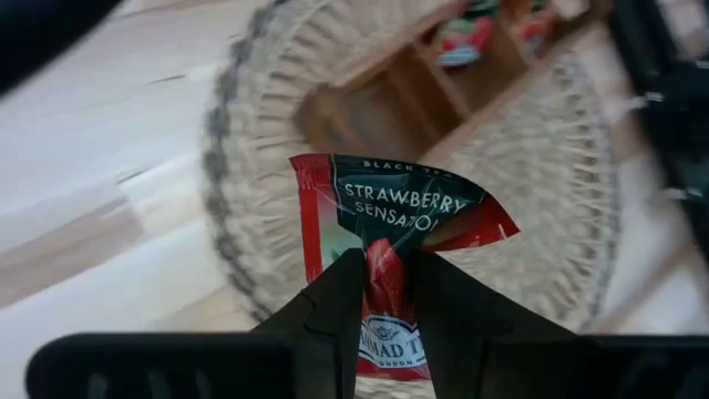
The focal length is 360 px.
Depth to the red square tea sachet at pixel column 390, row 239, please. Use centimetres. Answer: 9.9 cm
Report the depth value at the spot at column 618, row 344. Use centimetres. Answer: 3.5 cm
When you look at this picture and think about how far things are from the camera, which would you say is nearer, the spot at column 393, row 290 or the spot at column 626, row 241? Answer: The spot at column 393, row 290
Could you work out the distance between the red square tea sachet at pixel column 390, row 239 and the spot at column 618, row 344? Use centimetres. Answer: 6.6 cm
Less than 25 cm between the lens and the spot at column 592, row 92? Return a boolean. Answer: False
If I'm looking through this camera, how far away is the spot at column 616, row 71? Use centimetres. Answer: 37.7 cm
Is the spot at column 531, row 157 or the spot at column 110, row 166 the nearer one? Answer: The spot at column 110, row 166
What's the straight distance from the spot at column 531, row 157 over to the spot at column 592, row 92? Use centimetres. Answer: 11.4 cm
